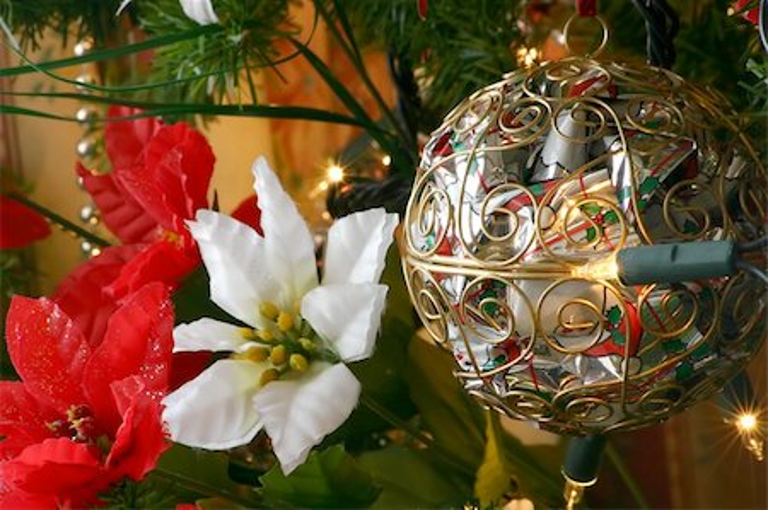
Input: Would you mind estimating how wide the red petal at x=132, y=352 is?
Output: About 1.9 centimeters across.
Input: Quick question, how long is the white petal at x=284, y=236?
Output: I'd guess 3.7 centimeters.
